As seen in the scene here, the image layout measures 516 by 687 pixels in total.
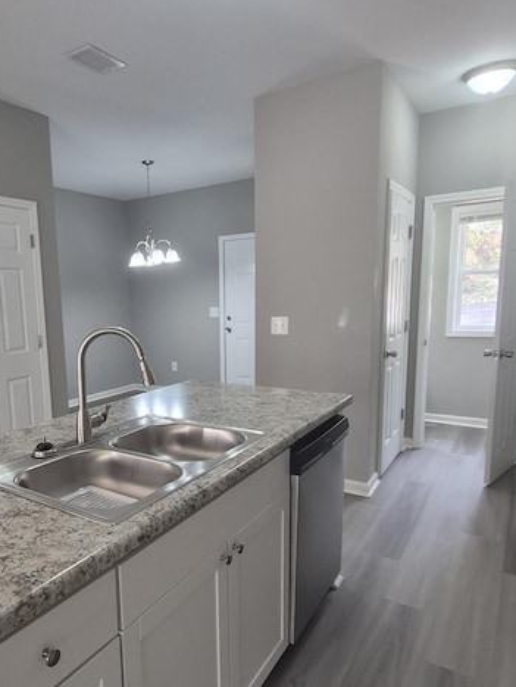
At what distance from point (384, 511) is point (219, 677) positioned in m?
2.21

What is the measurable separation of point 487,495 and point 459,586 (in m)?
1.32

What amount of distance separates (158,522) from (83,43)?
2.73 meters

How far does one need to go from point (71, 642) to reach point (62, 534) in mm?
198

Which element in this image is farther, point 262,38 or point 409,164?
point 409,164

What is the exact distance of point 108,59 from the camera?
295cm

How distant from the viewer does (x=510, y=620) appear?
229cm

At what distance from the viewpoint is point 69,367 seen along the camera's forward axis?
21.3 feet

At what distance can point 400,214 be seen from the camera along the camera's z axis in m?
3.96

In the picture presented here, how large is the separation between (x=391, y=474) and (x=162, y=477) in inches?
118

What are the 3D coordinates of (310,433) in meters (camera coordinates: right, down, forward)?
(0.19, 0.36, 1.98)

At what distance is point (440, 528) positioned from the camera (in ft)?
10.3

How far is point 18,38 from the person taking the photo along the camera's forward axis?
261 cm

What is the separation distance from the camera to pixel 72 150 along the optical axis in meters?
4.69

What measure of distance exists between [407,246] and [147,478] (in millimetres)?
3345

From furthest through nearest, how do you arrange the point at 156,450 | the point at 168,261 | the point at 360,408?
the point at 168,261, the point at 360,408, the point at 156,450

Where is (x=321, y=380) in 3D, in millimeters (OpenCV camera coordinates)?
(416, 287, 3730)

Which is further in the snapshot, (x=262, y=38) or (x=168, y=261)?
(x=168, y=261)

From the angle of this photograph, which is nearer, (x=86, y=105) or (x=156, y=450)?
(x=156, y=450)

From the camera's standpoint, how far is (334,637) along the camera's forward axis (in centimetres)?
209

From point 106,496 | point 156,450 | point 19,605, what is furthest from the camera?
point 156,450

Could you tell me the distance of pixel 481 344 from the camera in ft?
17.8

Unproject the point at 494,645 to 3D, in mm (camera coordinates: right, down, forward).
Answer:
(929, 1226, 2117)
